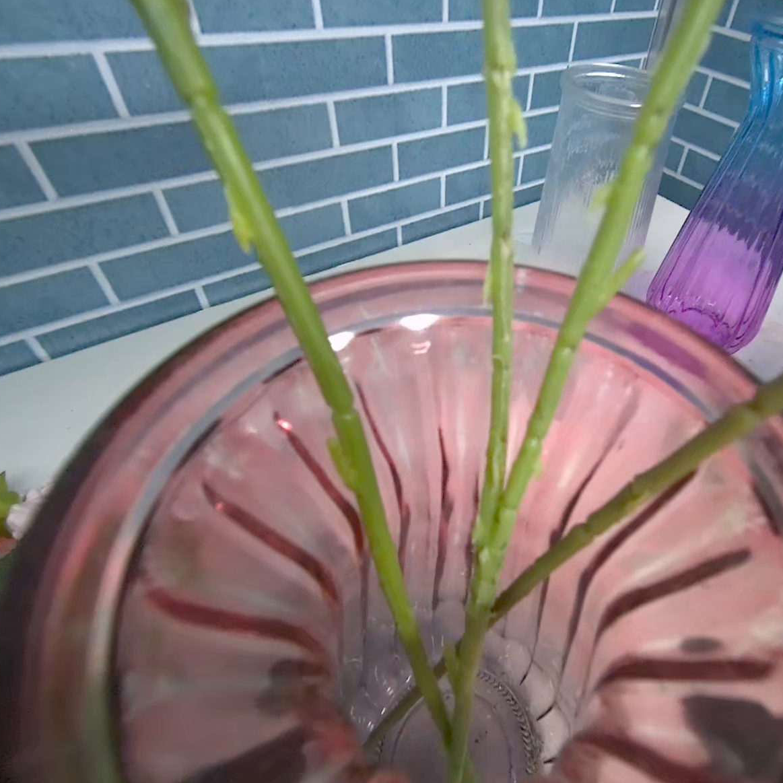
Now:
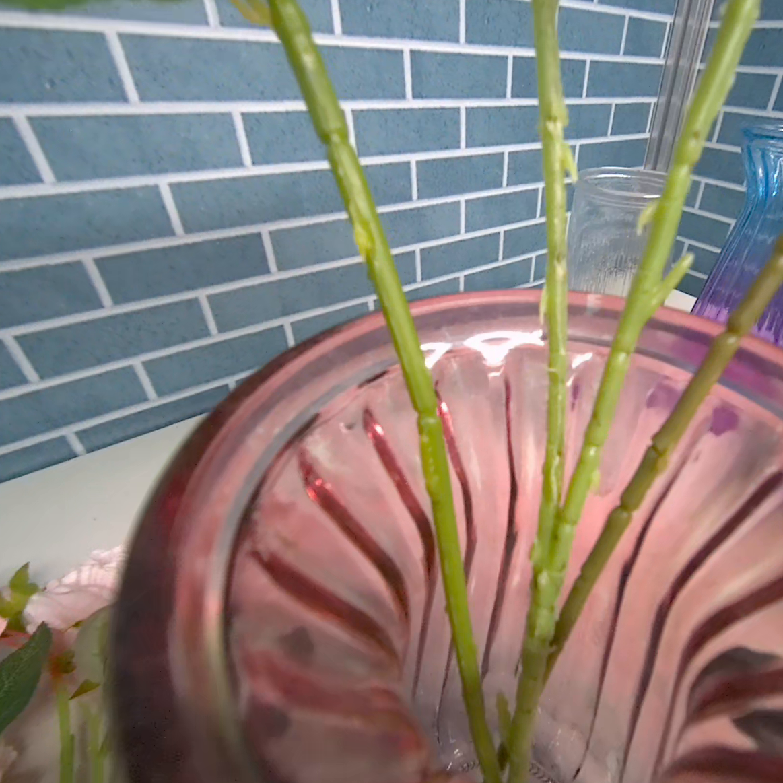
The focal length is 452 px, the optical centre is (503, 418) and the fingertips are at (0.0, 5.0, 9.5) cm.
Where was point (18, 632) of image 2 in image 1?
[5, 538]
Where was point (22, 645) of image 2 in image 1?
[9, 552]
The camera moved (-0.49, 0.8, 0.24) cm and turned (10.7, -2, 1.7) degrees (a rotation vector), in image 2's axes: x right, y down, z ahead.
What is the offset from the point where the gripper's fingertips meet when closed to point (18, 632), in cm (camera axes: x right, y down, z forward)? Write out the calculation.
Match in image 1: (5, 538)
Lens distortion: small, but non-square pixels can throw off triangulation
Depth by eye ≈ 21.6 cm
Right of the camera ≈ -23.3 cm
Down from the camera ≈ 9.5 cm
Offset = (right, down, depth) - fingertips = (-23.3, 9.5, 21.6) - (0.0, 5.0, 9.5) = (-23.3, 4.5, 12.1) cm
Would the fingertips close on that exact spot? no
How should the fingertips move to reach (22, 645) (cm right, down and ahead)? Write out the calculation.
Match in image 1: (9, 552)
Lens distortion: small, but non-square pixels can throw off triangulation
Depth by eye ≈ 20.7 cm
Right of the camera ≈ -22.1 cm
Down from the camera ≈ 9.7 cm
Offset = (right, down, depth) - fingertips = (-22.1, 9.7, 20.7) - (0.0, 5.0, 9.5) = (-22.1, 4.7, 11.2) cm
Would the fingertips close on that exact spot? no
